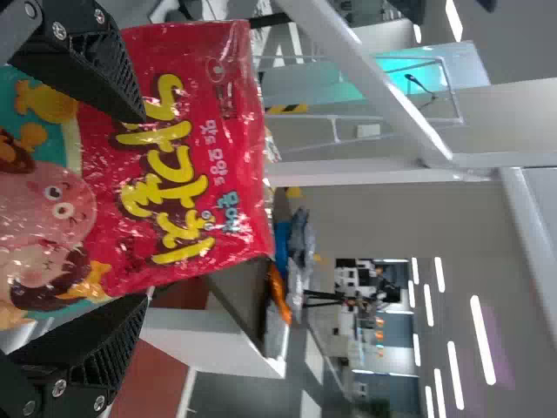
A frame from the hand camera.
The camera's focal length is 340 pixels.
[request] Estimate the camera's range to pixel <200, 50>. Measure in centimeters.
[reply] 20.2
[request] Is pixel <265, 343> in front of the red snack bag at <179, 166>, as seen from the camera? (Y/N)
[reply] N
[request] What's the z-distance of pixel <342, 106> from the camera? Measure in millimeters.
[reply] 2126
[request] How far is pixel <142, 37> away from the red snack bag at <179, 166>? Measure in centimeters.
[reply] 7.8
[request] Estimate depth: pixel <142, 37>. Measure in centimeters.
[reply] 19.7
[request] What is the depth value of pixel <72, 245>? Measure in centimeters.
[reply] 19.2
